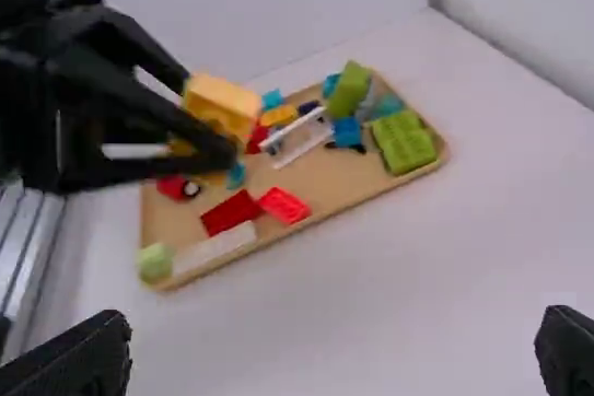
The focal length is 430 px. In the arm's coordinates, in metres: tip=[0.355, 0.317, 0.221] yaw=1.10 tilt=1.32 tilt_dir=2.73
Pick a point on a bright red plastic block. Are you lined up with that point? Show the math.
Bright red plastic block: at (282, 206)
Going straight down, the gripper lands: below the picture
Offset right in the picture: about -0.122 m
Offset up in the picture: about 0.301 m
Picture right, in the arm's axes = (cos(yaw), sin(yaw)) = (cos(1.10), sin(1.10)) = (0.454, 0.891)
Picture up, in the arm's axes = (-sin(yaw), cos(yaw)) = (-0.891, 0.454)
Move = offset right * picture right + offset up * picture up = -0.122 * (0.454, 0.891) + 0.301 * (-0.891, 0.454) = (-0.324, 0.028) m
Target = tip + move = (0.355, 0.317) + (-0.324, 0.028) = (0.031, 0.345) m
Distance to move = sqrt((-0.324)^2 + 0.028^2) = 0.325 m
Lined up (within 0.02 m)? 0.325 >= 0.02, so no
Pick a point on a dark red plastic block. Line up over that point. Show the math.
Dark red plastic block: at (230, 212)
Going straight down, the gripper lands: below the picture
Offset right in the picture: about -0.181 m
Offset up in the picture: about 0.296 m
Picture right, in the arm's axes = (cos(yaw), sin(yaw)) = (cos(1.10), sin(1.10)) = (0.454, 0.891)
Picture up, in the arm's axes = (-sin(yaw), cos(yaw)) = (-0.891, 0.454)
Move = offset right * picture right + offset up * picture up = -0.181 * (0.454, 0.891) + 0.296 * (-0.891, 0.454) = (-0.346, -0.027) m
Target = tip + move = (0.355, 0.317) + (-0.346, -0.027) = (0.009, 0.290) m
Distance to move = sqrt((-0.346)^2 + (-0.027)^2) = 0.347 m
Lined up already (within 0.02 m)? 0.347 >= 0.02, so no
